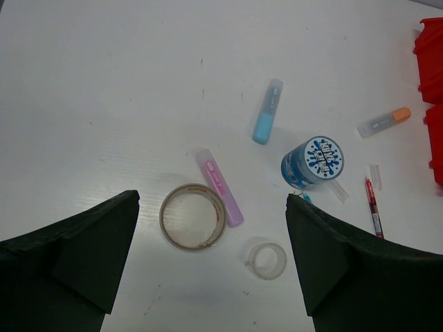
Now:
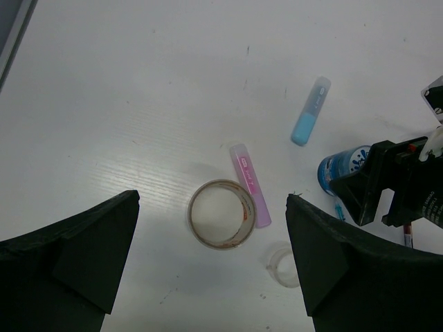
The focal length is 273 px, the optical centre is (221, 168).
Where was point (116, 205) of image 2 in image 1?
on the gripper
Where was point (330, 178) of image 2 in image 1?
[291, 172]
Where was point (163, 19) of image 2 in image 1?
[116, 42]
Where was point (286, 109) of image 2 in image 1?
[245, 112]
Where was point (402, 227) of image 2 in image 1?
[369, 207]
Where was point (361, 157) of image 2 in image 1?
[315, 147]
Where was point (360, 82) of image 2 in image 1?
[310, 80]
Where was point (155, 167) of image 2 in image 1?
[124, 182]
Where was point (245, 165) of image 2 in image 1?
[211, 169]
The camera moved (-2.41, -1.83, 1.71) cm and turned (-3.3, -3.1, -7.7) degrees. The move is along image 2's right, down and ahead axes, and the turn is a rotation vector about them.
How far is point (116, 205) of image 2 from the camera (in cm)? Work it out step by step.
Same point in image 1: it moves with the camera, so can't triangulate
Estimated depth ≈ 12.0 cm
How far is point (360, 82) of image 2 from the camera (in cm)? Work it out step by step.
Same point in image 1: (310, 80)
Lens distortion: small
With the camera's turn undone = (310, 80) rotated by (3.3, 3.1, 7.7) degrees = (341, 75)
Disparity in x = 341 - 360 = -19 px
Pixels from centre = 341 - 221 = 120 px
Depth = (focal length · move right - pixels from centre · move ahead) / disparity = (273 · (-2.41) - 120 · 1.71) / (-19) = (-657.93 - 205.2) / (-19) = -863.13 / (-19) = 45.4 cm
